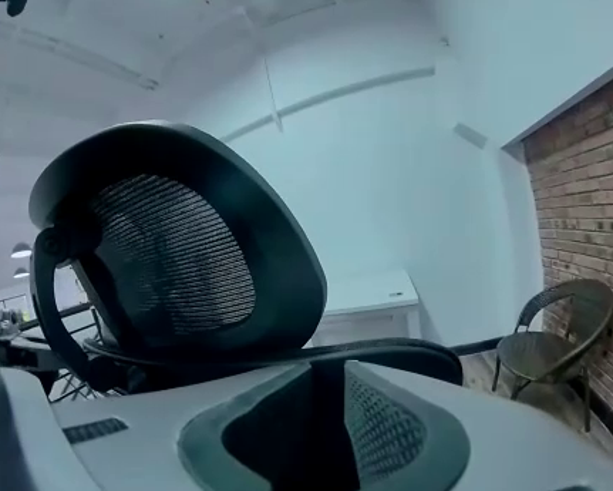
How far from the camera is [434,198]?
1.266 meters

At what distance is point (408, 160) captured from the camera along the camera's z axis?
130.0 centimetres

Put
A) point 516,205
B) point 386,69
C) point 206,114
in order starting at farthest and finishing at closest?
point 206,114, point 386,69, point 516,205

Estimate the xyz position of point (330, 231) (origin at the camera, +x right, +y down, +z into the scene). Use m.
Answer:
(0.174, -0.104, 1.544)

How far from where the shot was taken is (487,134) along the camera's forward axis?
1075 mm

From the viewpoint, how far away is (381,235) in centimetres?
141.7

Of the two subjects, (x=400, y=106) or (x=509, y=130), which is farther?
(x=400, y=106)

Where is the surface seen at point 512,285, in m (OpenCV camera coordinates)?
(1.436, 0.267, 1.097)

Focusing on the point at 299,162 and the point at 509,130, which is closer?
the point at 509,130

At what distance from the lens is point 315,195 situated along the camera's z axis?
1.557 m

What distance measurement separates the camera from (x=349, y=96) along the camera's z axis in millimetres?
1391

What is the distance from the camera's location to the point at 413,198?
4.324 feet

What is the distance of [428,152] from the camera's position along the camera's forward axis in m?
1.247

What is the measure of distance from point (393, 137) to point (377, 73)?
523 millimetres

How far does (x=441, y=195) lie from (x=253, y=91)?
1.720m

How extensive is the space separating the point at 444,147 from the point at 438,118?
0.211 meters

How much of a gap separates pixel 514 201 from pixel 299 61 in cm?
192.7

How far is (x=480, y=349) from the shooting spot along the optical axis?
46.95 inches

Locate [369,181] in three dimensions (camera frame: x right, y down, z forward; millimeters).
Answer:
(425, -446, 1411)

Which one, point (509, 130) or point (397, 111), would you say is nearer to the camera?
point (509, 130)

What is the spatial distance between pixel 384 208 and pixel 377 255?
1.082 feet

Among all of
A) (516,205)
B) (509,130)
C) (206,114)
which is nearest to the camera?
(509,130)

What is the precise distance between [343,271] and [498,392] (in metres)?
1.296
